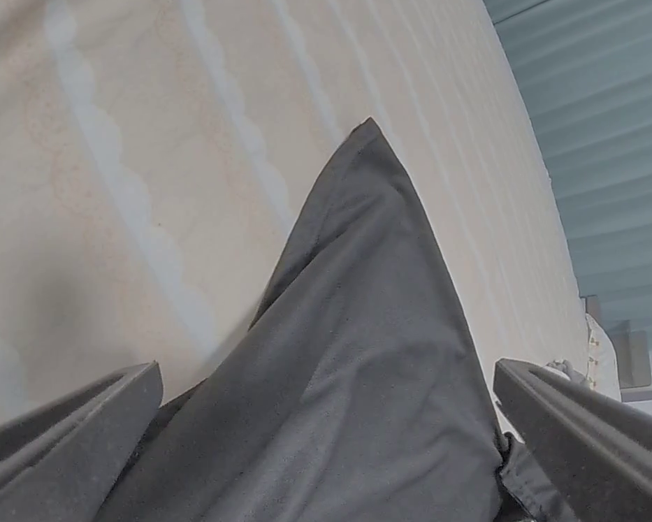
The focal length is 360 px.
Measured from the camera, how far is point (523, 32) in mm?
1095

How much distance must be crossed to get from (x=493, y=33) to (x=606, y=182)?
0.823 meters

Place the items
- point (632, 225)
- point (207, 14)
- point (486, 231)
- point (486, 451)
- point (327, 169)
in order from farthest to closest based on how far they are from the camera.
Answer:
point (632, 225) > point (486, 231) > point (486, 451) > point (327, 169) > point (207, 14)

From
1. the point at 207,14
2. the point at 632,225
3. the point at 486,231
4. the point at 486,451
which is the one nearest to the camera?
the point at 207,14

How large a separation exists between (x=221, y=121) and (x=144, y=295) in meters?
0.095

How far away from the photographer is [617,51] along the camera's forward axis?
94.5cm

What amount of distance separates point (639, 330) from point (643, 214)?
670 mm

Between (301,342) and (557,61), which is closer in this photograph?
(301,342)

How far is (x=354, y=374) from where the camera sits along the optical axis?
0.215 metres

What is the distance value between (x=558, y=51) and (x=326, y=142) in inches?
54.79

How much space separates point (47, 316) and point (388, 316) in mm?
197

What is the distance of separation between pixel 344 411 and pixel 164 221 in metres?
0.143

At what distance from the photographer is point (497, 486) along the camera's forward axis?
378mm

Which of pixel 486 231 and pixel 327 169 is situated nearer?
pixel 327 169

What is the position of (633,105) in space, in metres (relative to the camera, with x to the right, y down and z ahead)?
(1.161, -0.530, 1.010)

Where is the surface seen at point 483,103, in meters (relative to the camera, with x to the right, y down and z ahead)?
(0.281, -0.271, 0.566)

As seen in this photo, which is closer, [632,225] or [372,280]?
[372,280]

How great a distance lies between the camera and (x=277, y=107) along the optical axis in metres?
0.203

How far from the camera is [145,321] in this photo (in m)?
0.140

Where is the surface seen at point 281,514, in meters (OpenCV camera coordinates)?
(-0.022, 0.131, 0.170)

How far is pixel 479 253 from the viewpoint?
0.415 m

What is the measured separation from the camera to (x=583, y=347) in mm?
1091

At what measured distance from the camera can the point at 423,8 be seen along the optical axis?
0.436 m
